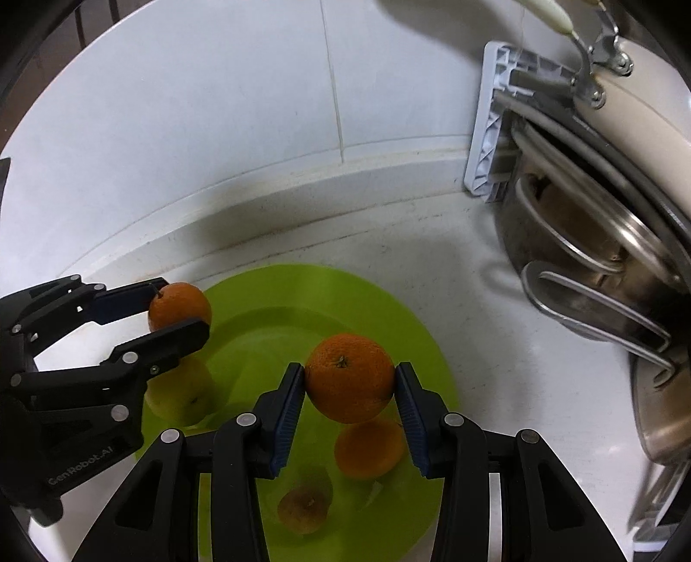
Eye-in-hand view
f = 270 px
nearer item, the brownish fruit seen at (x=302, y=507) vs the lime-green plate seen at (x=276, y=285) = brownish fruit
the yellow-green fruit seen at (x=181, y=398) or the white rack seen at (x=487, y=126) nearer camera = yellow-green fruit
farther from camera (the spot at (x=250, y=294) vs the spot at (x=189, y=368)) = spot at (x=250, y=294)
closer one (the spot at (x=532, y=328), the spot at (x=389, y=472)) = spot at (x=389, y=472)
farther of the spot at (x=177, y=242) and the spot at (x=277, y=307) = spot at (x=177, y=242)
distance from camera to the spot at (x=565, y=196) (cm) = 11.0
